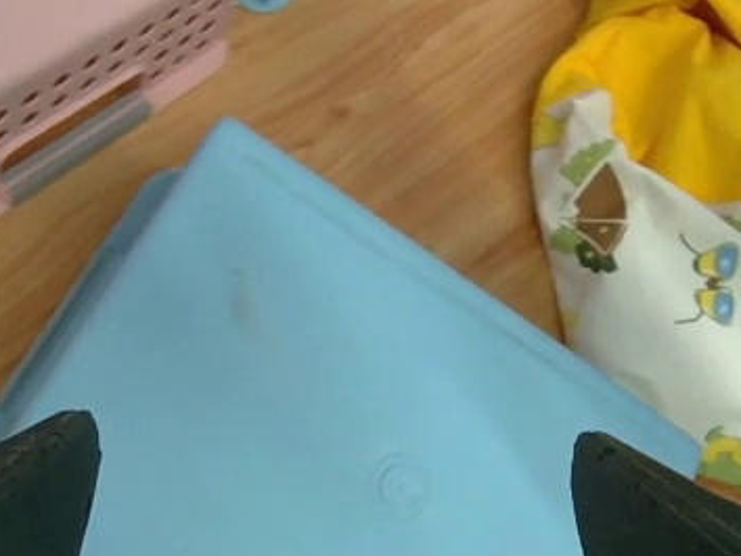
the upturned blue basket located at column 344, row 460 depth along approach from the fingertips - 8.3 cm
